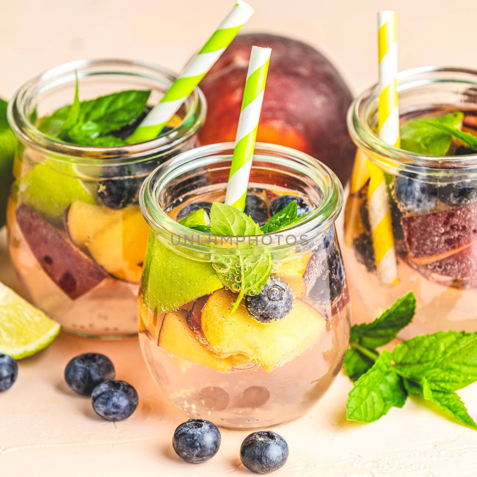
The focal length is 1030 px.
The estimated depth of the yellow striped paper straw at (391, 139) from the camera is 39 cm.
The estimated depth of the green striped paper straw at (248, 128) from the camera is 35 cm.
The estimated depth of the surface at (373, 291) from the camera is 40 cm.
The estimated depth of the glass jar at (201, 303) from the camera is 33 cm.
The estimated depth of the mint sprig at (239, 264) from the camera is 33 cm.
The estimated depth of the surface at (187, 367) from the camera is 35 cm.
